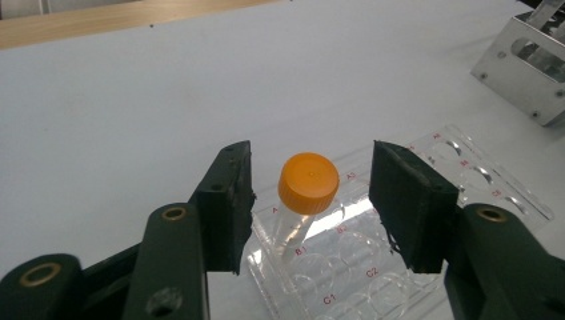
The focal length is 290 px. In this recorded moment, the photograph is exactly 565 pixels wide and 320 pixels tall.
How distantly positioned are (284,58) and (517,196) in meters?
0.26

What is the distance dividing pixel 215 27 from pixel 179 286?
0.37 metres

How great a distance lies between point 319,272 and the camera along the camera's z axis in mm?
134

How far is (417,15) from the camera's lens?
0.44 meters

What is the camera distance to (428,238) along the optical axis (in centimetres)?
7.7

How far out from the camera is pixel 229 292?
18.8 cm

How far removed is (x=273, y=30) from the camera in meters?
0.37

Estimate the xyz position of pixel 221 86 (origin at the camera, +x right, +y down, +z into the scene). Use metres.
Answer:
(-0.063, -0.077, 0.302)

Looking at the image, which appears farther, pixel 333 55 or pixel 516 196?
pixel 333 55

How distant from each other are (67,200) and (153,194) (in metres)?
0.06

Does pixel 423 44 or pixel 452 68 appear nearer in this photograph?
pixel 452 68

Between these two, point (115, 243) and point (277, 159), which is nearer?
point (115, 243)

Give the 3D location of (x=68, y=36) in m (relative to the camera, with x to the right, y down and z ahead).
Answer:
(-0.262, -0.151, 0.352)

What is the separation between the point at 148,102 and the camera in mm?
278

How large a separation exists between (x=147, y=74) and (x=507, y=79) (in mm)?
400

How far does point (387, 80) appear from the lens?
33.7cm

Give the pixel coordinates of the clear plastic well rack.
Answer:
(347, 266)

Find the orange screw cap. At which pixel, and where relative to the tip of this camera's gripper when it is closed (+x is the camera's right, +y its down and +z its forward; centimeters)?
[308,183], offset (-0.1, 0.6, -1.1)

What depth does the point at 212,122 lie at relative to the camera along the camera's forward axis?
0.27m
